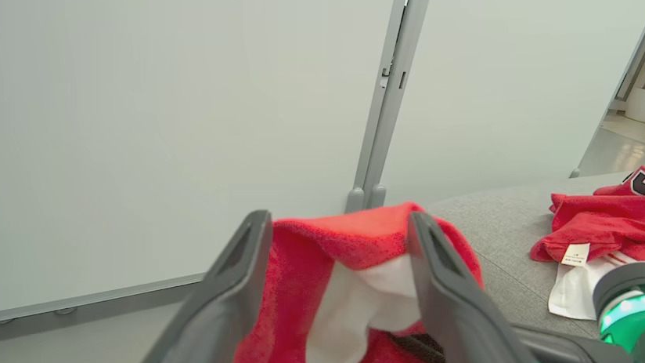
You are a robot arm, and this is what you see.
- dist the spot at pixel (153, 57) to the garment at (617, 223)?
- It comes to 63.5 centimetres.
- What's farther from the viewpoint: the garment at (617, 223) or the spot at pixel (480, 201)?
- My answer is the spot at pixel (480, 201).
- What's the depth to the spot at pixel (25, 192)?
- 53.0 centimetres from the camera.
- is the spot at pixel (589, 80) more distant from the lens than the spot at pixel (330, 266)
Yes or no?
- yes
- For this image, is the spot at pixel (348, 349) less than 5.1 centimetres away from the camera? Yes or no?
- no
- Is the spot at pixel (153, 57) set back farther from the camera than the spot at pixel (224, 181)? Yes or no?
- no
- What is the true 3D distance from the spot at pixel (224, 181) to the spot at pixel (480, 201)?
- About 43.7 centimetres.
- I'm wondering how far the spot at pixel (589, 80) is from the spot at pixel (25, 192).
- About 144.8 centimetres.
